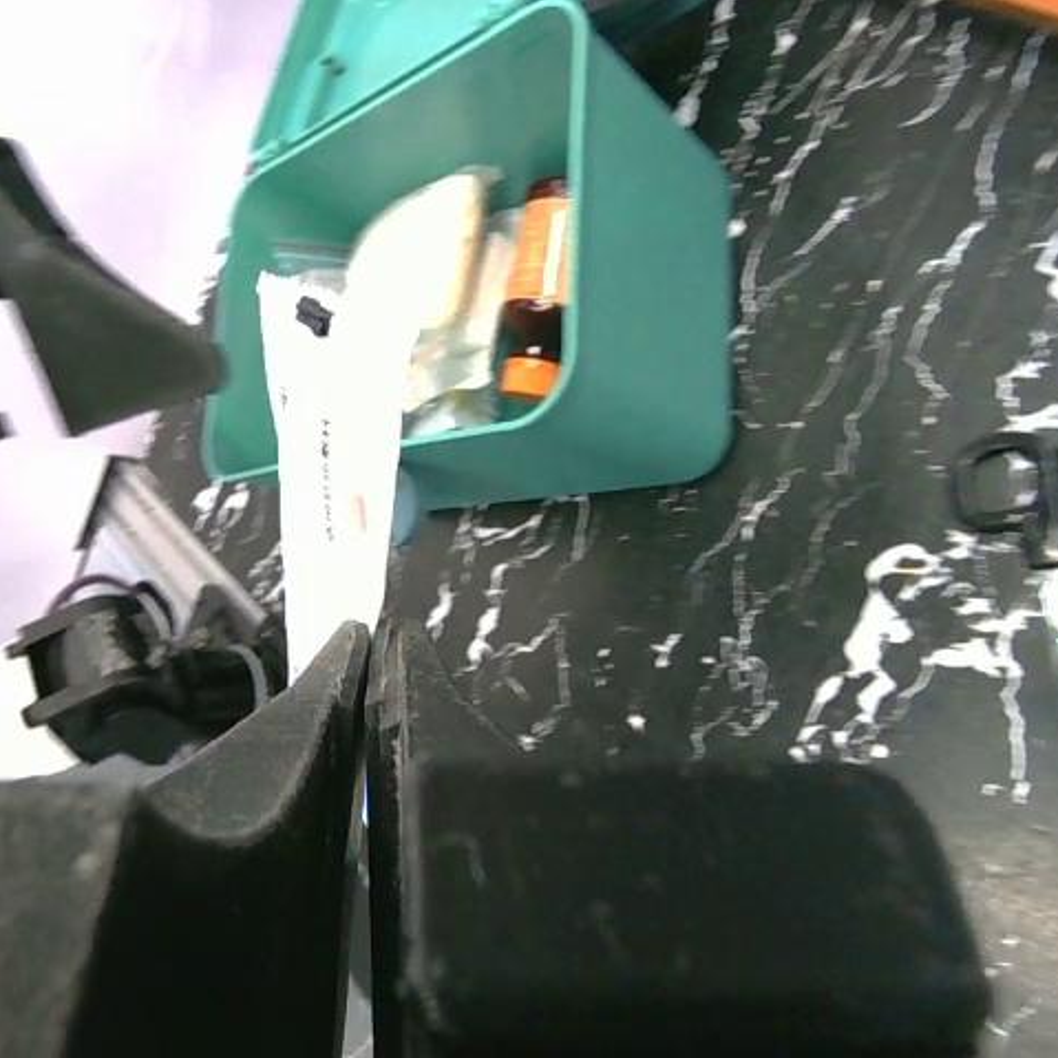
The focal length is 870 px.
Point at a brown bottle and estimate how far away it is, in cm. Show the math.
Pixel: (540, 283)
Edge pixels: (525, 397), (551, 180)
Span in the image = √((551 - 525)² + (397 - 180)²) = 219 px
Real span ≈ 9.9 cm
Distance from the camera = focal length × real span / span in the image = 870 × 9.9 / 219 = 39.3 cm
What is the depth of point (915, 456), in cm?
31.1
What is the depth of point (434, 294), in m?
0.390
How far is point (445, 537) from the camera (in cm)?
47.2
